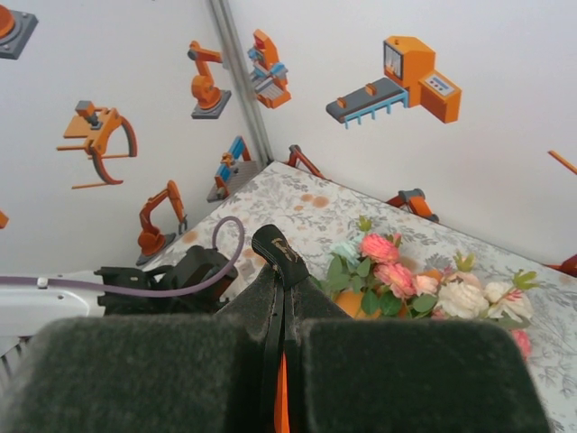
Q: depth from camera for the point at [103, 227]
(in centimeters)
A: 79.4 cm
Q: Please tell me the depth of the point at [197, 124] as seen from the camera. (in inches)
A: 34.3 in
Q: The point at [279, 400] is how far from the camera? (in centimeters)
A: 7.8 cm
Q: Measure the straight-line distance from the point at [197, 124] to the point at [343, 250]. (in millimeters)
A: 483 mm
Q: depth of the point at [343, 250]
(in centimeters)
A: 66.2 cm
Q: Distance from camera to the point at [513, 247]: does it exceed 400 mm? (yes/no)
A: yes
